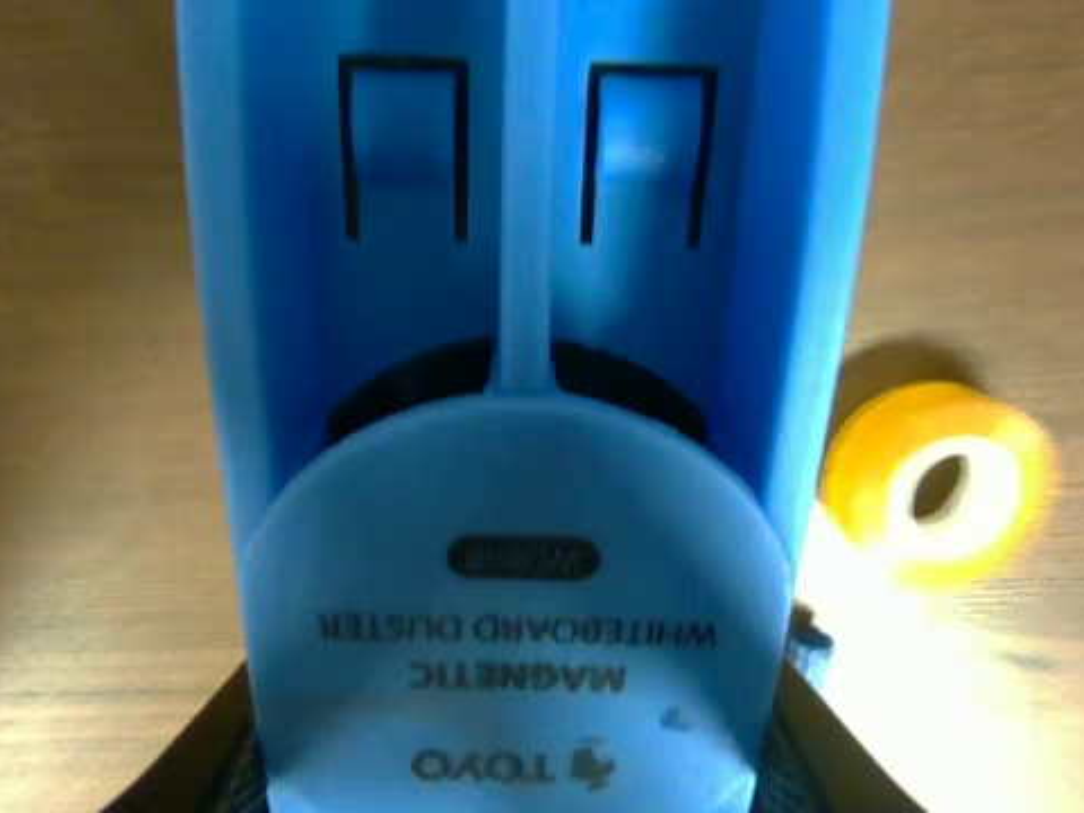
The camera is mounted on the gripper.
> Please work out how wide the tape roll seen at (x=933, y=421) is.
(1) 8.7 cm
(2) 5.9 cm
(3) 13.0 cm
(2) 5.9 cm
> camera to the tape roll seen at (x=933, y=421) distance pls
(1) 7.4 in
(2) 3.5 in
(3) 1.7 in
(1) 7.4 in
